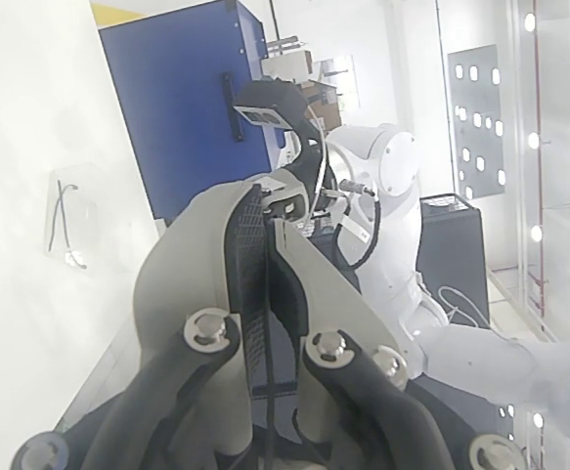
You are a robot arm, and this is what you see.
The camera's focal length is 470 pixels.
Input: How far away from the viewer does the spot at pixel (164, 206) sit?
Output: About 40 in
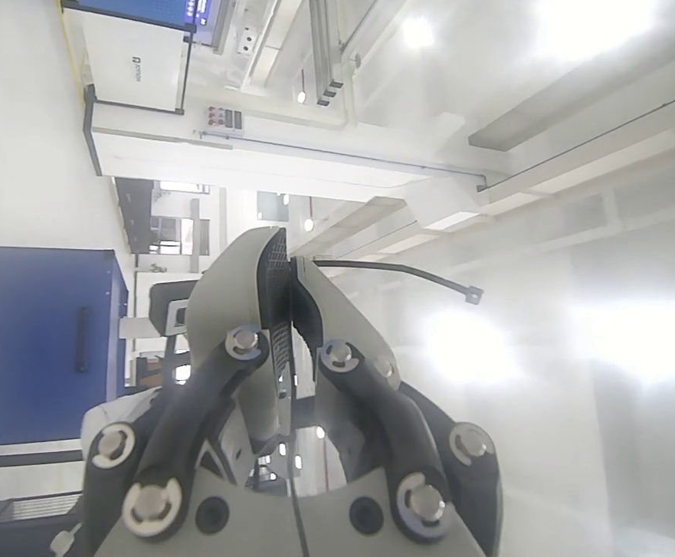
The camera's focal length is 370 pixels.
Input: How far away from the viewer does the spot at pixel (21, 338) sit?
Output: About 26 in
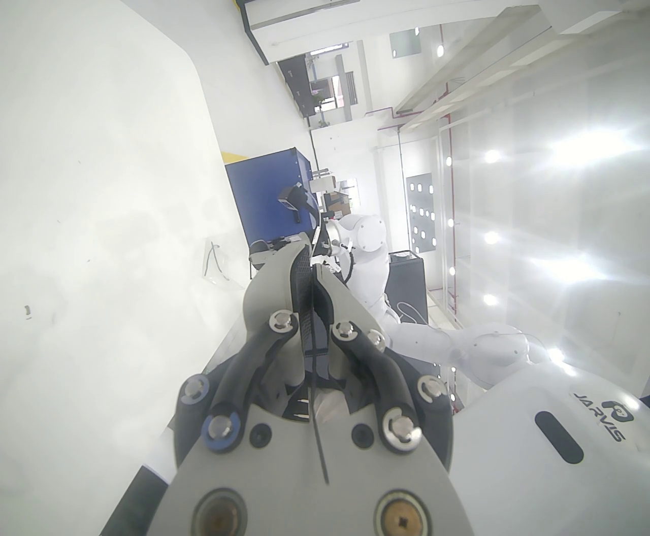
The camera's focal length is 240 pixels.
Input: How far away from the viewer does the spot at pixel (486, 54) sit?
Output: About 157 in
